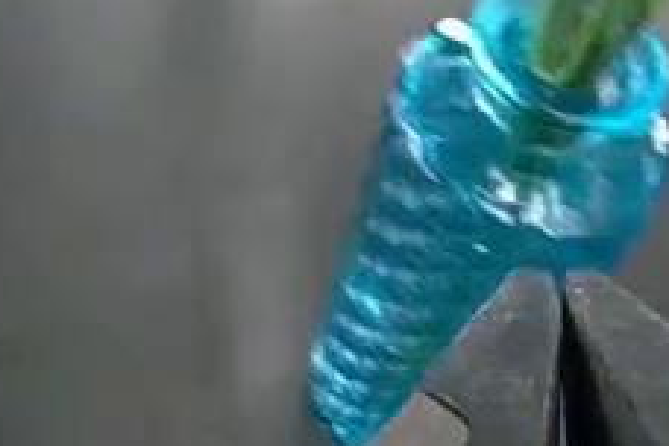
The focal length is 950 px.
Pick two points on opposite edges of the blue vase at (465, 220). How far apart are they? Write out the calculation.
Actual span ≈ 4.8 cm
Edge pixels: (366, 188), (610, 269)
Span in the image = √((610 − 366)² + (269 − 188)²) = 257 px
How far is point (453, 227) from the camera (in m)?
0.165
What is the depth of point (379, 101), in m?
0.319
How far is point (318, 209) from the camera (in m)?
0.287
